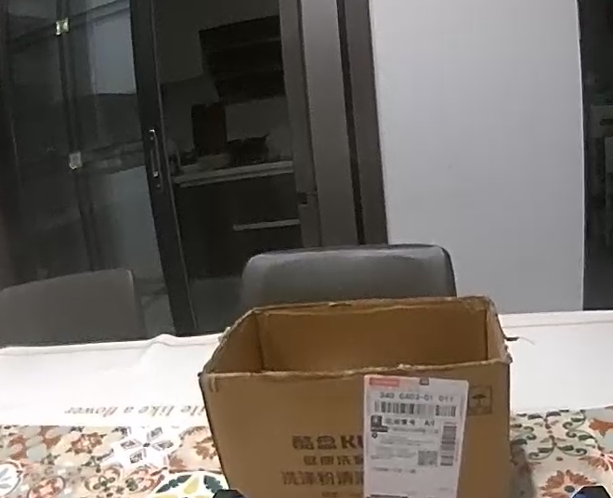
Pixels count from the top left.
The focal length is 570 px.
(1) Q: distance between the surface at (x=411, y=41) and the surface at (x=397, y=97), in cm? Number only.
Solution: 16.7
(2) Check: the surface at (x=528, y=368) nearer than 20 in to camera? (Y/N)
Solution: N
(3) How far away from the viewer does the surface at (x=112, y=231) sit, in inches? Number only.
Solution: 78.5
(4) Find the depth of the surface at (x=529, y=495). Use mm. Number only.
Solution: 428
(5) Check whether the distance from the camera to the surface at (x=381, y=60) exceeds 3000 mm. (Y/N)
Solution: N
